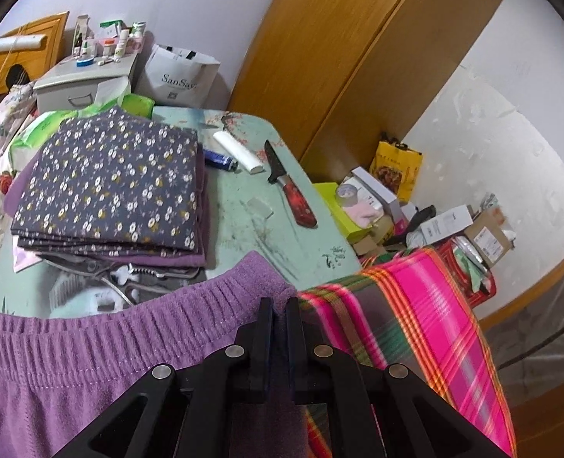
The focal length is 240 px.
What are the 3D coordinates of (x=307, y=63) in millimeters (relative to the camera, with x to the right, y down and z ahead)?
(90, -594, 701)

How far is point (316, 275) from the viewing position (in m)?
0.343

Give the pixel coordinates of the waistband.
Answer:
(136, 324)

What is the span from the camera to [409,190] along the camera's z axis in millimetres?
1027

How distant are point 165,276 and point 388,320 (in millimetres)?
234

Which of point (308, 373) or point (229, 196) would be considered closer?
point (308, 373)

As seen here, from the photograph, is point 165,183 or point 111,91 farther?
point 111,91

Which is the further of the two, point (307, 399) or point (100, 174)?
point (100, 174)

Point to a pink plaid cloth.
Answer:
(411, 309)

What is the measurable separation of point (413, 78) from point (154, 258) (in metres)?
1.043

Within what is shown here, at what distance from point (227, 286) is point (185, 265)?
15.5 cm

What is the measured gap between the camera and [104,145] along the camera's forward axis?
22.2cm

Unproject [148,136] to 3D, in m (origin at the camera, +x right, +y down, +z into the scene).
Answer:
(-0.170, -0.121, 0.256)

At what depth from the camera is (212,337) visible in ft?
0.337

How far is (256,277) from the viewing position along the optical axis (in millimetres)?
124

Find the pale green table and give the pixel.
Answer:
(244,208)

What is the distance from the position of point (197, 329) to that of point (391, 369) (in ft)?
0.280

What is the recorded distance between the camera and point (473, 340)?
211mm

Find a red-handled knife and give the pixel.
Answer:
(291, 189)

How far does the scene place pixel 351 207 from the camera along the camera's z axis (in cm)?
94.1

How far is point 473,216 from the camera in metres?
0.732
